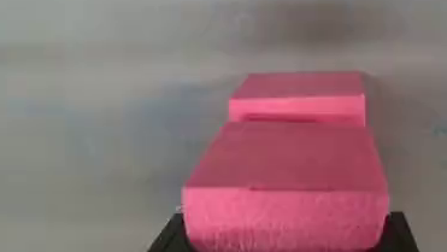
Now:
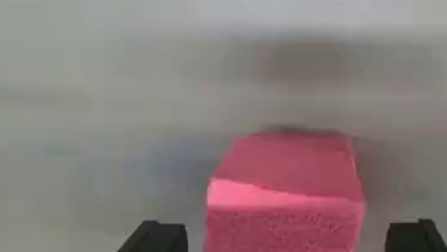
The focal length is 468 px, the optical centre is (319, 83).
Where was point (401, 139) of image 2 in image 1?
[419, 70]
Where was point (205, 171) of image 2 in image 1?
[210, 117]
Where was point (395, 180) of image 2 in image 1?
[415, 115]
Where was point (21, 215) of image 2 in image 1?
[25, 173]
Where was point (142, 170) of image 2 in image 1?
[144, 119]
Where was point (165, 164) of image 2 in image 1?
[168, 112]
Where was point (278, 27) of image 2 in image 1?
out of view
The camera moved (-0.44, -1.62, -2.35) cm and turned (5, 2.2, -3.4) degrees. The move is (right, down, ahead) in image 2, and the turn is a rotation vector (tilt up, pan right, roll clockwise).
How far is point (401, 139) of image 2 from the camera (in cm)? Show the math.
Match in image 1: (419, 70)
Lens distortion: small
With the camera's turn undone = (419, 70) rotated by (-5, -2.2, 3.4) degrees = (400, 116)
Disparity in y = 116 − 139 = -23 px
Pixels from centre = 116 − 83 = 33 px
Depth = (focal length × move down − pixels from centre × move ahead) ÷ disparity = (468 × (-1.62) − 33 × (-2.35)) ÷ (-23) = (-758.16 − (-77.55)) ÷ (-23) = -680.61 ÷ (-23) = 29.6 cm
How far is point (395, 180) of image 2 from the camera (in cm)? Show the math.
Match in image 1: (415, 115)
Lens distortion: small
With the camera's turn undone = (415, 115) rotated by (-5, -2.2, 3.4) degrees = (394, 161)
Disparity in y = 161 − 180 = -19 px
Pixels from centre = 161 − 83 = 78 px
Depth = (focal length × move down − pixels from centre × move ahead) ÷ disparity = (468 × (-1.62) − 78 × (-2.35)) ÷ (-19) = (-758.16 − (-183.3)) ÷ (-19) = -574.86 ÷ (-19) = 30.3 cm
